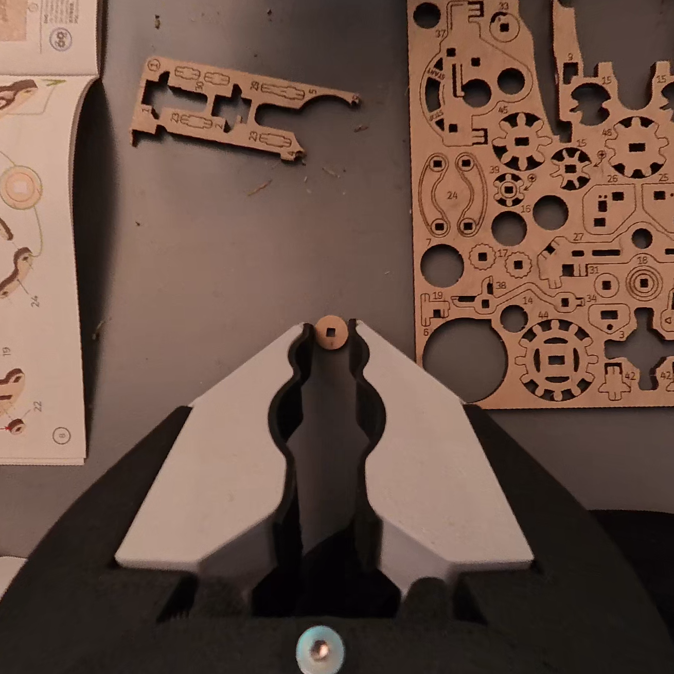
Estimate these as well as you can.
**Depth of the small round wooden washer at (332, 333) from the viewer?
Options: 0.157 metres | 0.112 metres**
0.157 metres

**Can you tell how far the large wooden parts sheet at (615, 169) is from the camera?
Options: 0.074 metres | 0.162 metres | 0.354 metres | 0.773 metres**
0.162 metres

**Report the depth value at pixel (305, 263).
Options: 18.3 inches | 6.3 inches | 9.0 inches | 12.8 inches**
6.3 inches

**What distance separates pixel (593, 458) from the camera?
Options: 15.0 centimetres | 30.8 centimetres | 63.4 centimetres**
15.0 centimetres

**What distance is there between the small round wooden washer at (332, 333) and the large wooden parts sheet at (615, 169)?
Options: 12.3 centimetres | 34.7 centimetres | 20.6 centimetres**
12.3 centimetres

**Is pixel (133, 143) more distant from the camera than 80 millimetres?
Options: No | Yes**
Yes

